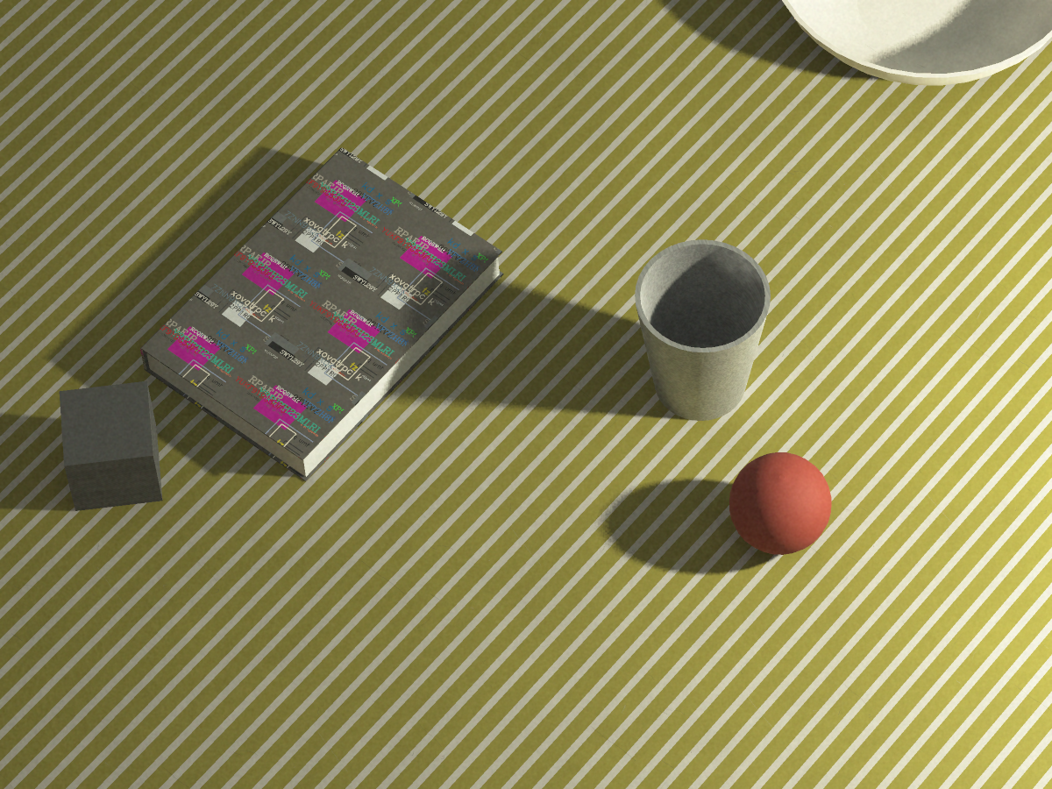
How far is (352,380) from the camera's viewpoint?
2.13 m

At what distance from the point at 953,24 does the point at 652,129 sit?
7.80 inches

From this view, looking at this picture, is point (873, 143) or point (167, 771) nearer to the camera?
point (167, 771)

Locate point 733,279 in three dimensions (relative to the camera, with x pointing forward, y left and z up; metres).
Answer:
(2.112, -0.117, 0.065)

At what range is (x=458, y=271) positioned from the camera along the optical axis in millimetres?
2172

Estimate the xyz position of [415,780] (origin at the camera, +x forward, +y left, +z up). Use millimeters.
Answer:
(2025, 59, -208)

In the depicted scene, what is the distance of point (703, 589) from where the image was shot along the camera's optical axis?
2083 mm

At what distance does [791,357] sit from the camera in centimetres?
216.3

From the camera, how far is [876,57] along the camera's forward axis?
226.7 centimetres

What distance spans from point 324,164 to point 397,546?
0.25 meters

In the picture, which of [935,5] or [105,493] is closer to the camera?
[105,493]

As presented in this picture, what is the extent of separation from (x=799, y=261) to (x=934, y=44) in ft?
0.58

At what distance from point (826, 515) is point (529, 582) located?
0.556 ft

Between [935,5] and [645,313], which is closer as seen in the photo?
[645,313]

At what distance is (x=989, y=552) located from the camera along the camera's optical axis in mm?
2091

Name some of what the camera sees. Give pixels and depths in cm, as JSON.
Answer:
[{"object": "ball", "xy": [780, 503], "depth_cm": 205.0}, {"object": "book", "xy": [323, 313], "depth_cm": 215.8}]

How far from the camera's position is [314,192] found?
2204mm

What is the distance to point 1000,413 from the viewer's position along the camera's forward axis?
214.0 cm
